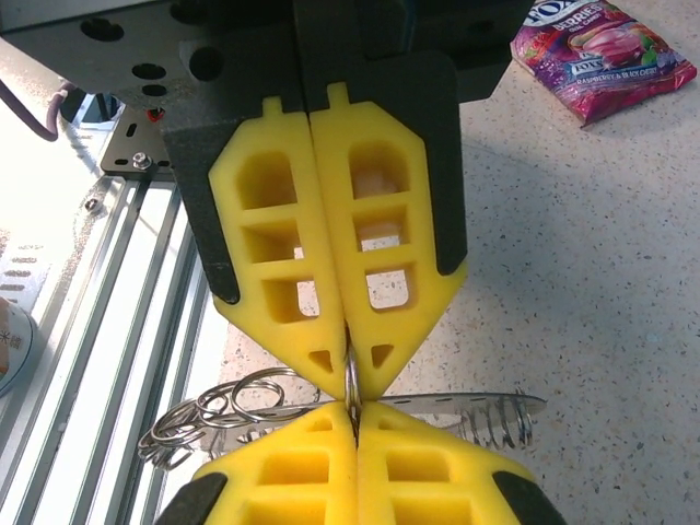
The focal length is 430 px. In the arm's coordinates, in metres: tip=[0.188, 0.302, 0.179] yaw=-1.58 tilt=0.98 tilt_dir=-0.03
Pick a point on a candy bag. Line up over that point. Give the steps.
Candy bag: at (598, 59)
Spot straight below the gripper: (346, 478)
Error right in the image ≈ 0.219 m
Error up in the image ≈ 0.325 m
Image right, in the arm's axes = (cos(yaw), sin(yaw)) = (cos(-1.58), sin(-1.58)) = (-0.009, -1.000)
Image up, in the arm's axes = (-sin(yaw), cos(yaw)) = (1.000, -0.009)
Move = error right × image right + error up × image up = 0.219 × (-0.009, -1.000) + 0.325 × (1.000, -0.009) = (0.323, -0.222) m
Goal = tip + move = (0.188, 0.302) + (0.323, -0.222) = (0.511, 0.080) m
Distance to move = √(0.323² + (-0.222)²) = 0.392 m
Lined up before moving (within 0.02 m)? 0.392 ≥ 0.02, so no
